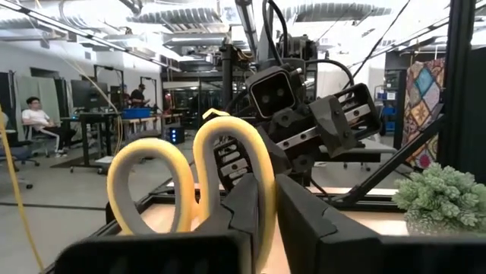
(1) Nudge the green spiky plant ball a little rightward in the picture: are the scissors and the green spiky plant ball then closer together or further apart?
Solution: Further apart
(2) If a text caption were centered exactly between the green spiky plant ball and the scissors, on which side of the caption would the green spiky plant ball be: right or left?
Solution: Right
(3) In a y-up frame laid over the photo, is the y component of the offset vector from the green spiky plant ball toward the scissors positive or negative?
Solution: Positive
(4) If the picture were flipped upside down, would the scissors be below the green spiky plant ball?
Solution: Yes
